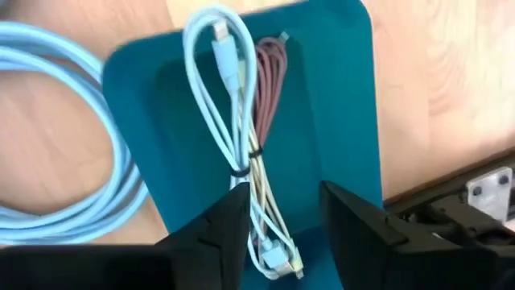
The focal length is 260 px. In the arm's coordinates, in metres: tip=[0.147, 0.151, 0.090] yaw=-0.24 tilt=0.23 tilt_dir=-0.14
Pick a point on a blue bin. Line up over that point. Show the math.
Blue bin: at (320, 146)
Where the gripper would land: (244, 129)
Gap right in the image ≈ 0.062 m
Gap up in the image ≈ -0.018 m
Image right, in the arm's axes = (cos(yaw), sin(yaw)) = (cos(-0.24), sin(-0.24)) = (0.971, -0.238)
Image up, in the arm's axes = (-sin(yaw), cos(yaw)) = (0.238, 0.971)
Move = gap right × image right + gap up × image up = 0.062 × (0.971, -0.238) + (-0.018) × (0.238, 0.971) = (0.056, -0.032) m
Target = tip + move = (0.147, 0.151) + (0.056, -0.032) = (0.203, 0.119) m
Distance to move = √(0.056² + (-0.032)²) = 0.064 m
Lined up before the move (within 0.02 m)? 0.064 ≥ 0.02, so no
